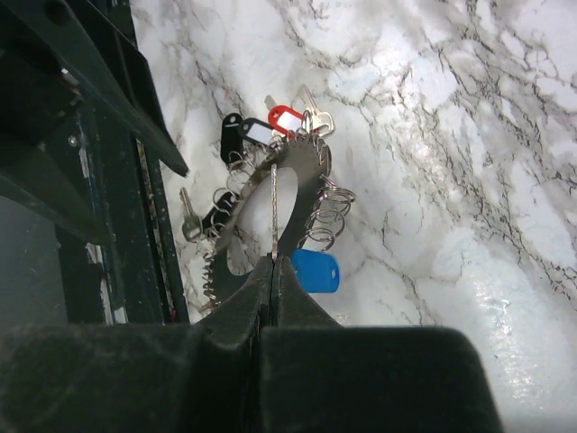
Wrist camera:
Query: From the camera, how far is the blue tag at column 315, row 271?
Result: Somewhere near 17.2 cm.
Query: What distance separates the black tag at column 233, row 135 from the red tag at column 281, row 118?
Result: About 5.0 cm.
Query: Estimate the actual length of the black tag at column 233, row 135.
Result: About 4.9 cm.
